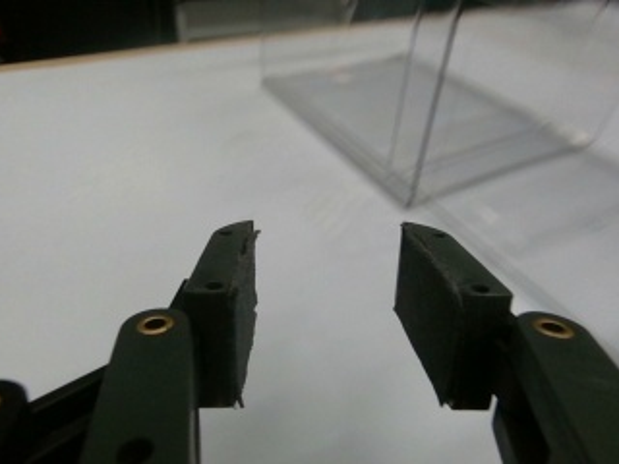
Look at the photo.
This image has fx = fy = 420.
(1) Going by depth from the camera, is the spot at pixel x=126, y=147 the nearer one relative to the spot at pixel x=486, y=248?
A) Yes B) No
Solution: B
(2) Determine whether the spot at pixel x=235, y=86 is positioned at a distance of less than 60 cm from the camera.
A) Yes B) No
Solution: A
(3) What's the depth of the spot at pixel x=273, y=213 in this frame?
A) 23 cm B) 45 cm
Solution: A
